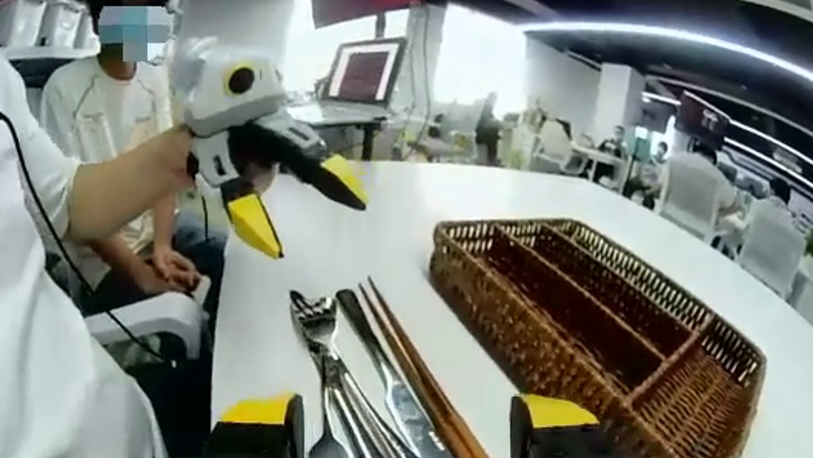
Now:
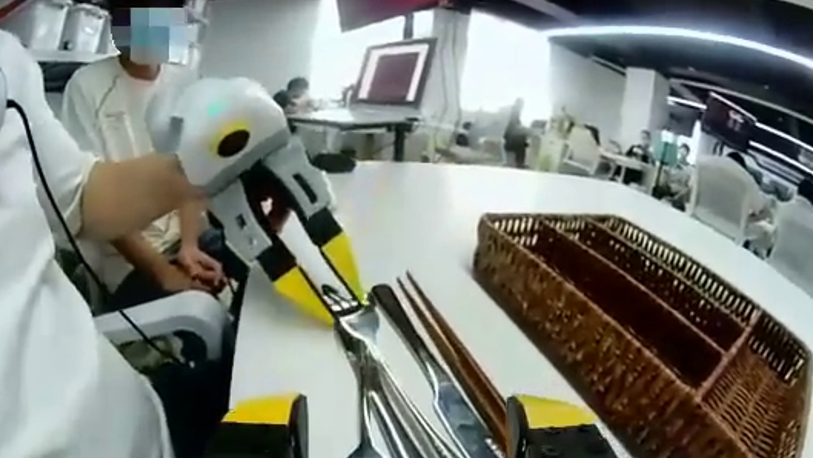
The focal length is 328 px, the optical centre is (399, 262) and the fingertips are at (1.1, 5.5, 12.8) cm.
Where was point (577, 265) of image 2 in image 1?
[528, 270]
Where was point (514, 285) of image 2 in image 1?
[465, 289]
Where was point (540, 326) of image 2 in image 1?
[487, 328]
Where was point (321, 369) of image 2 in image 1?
[291, 367]
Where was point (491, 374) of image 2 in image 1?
[436, 374]
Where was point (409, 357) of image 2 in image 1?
[367, 358]
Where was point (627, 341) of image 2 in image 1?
[562, 348]
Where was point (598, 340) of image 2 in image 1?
[537, 344]
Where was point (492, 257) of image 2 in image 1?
[446, 263]
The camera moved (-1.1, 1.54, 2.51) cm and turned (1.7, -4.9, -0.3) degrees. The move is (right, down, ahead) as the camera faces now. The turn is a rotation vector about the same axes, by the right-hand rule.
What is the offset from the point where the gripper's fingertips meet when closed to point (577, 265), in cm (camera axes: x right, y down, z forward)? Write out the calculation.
Same point in image 1: (528, 270)
Lens distortion: large, but it mostly cancels out here
Corrected for the turn = (528, 270) rotated by (-1.7, 4.9, 0.3) degrees = (562, 281)
Disparity in y = 281 − 265 = 16 px
Pixels from centre = 281 − 262 = 19 px
Depth = (focal length × move down − pixels from centre × move ahead) ÷ disparity = (328 × 1.54 − 19 × 2.51) ÷ 16 = (505.12 − 47.69) ÷ 16 = 457.43 ÷ 16 = 28.6 cm
Right of the camera ≈ 17.3 cm
Down from the camera ≈ 0.2 cm
From the fingertips = (right, down, depth) − fingertips = (17.3, 0.2, 28.6) − (1.1, 5.5, 12.8) = (16.2, -5.3, 15.8) cm
Between the fingers? no
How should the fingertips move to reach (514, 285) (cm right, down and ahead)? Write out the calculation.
Same point in image 1: (465, 289)
Lens distortion: too large to triangulate
Estimated depth ≈ 25.3 cm
Right of the camera ≈ 9.2 cm
Down from the camera ≈ 1.8 cm
From the fingertips = (right, down, depth) − fingertips = (9.2, 1.8, 25.3) − (1.1, 5.5, 12.8) = (8.1, -3.7, 12.5) cm
Between the fingers? no
